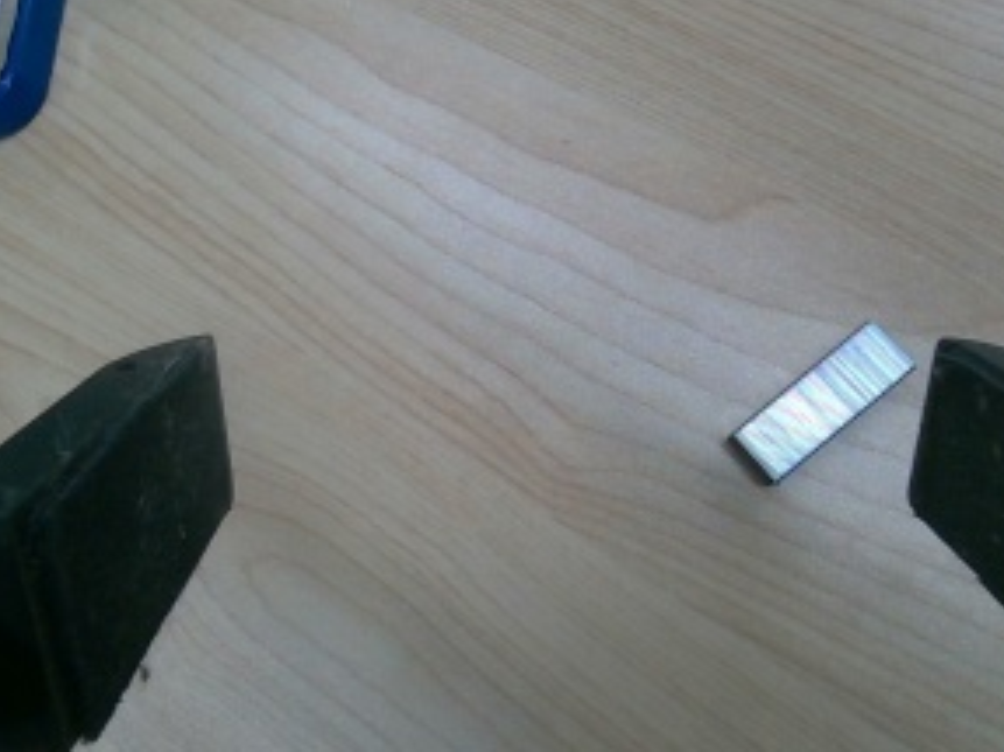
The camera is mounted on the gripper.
Someone directly behind the camera, looking where it looks, wants to face the silver staple strip. Should they turn right or left?
right
To lose sight of the silver staple strip as quickly as possible by panning, which way should the camera go, right or left?
left
